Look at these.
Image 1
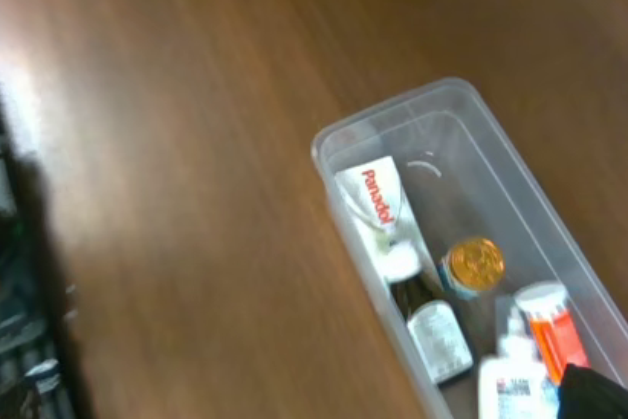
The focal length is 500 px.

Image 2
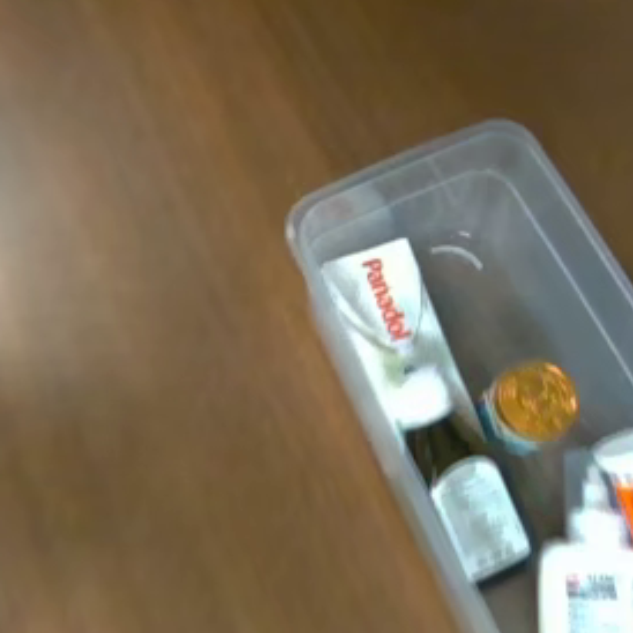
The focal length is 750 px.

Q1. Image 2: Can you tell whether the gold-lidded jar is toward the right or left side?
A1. right

